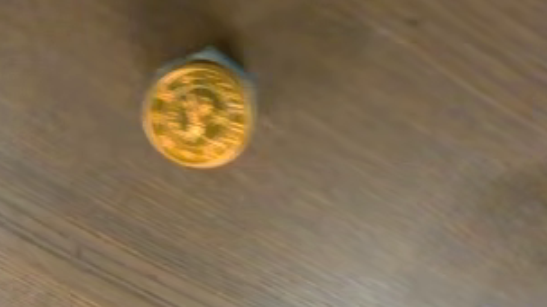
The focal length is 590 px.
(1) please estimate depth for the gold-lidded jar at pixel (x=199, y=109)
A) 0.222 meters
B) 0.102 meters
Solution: A
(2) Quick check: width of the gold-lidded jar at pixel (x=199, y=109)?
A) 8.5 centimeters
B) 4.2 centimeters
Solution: B
